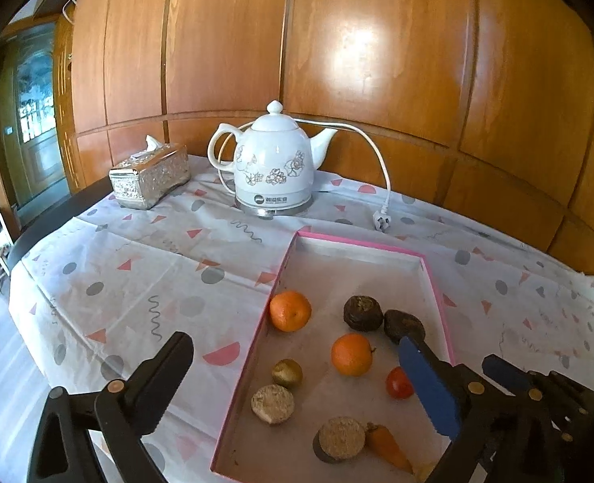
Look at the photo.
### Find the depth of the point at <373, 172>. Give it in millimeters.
That's 502 mm.

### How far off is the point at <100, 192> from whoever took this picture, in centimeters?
Looks like 52.2 cm.

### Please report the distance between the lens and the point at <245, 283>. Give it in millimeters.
Depth: 287 mm.

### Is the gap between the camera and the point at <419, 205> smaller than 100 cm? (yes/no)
yes

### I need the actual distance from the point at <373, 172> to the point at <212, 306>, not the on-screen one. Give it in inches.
Just about 16.6 in.

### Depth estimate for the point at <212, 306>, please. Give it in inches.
Its depth is about 10.0 in.

